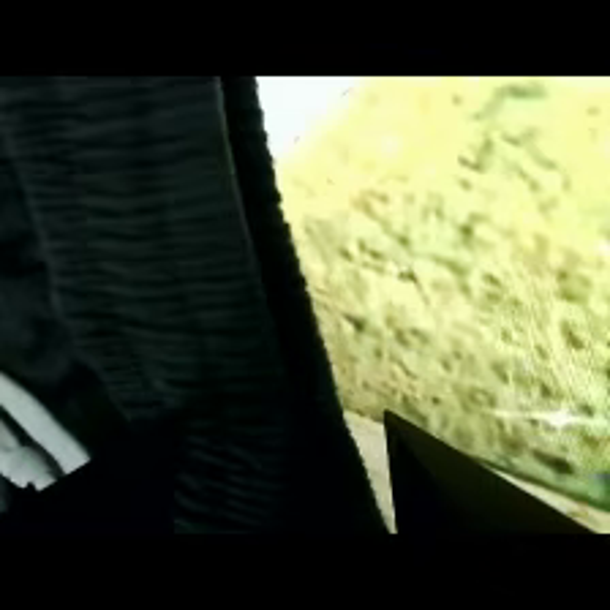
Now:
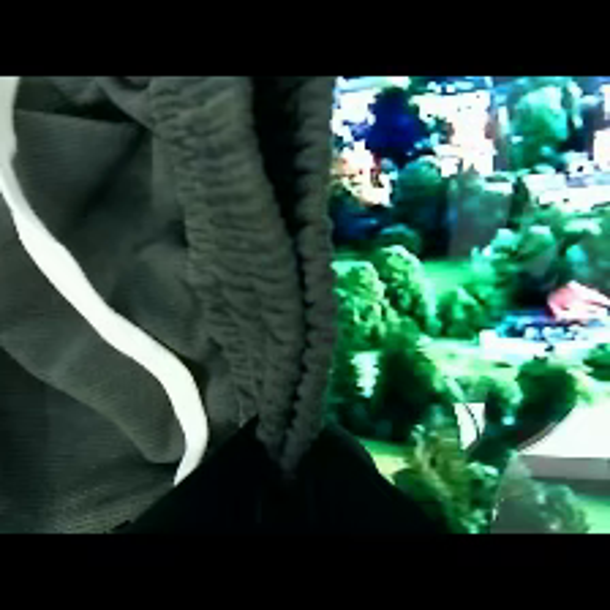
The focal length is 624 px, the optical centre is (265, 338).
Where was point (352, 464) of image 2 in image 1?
on the gripper
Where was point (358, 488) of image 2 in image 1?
on the gripper
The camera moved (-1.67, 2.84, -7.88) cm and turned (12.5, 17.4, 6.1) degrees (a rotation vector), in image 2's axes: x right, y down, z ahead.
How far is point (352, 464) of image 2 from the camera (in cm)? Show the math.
Match in image 1: it moves with the camera, so can't triangulate
Depth: about 12.8 cm
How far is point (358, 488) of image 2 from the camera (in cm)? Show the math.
Match in image 1: it moves with the camera, so can't triangulate
Depth: about 11.7 cm
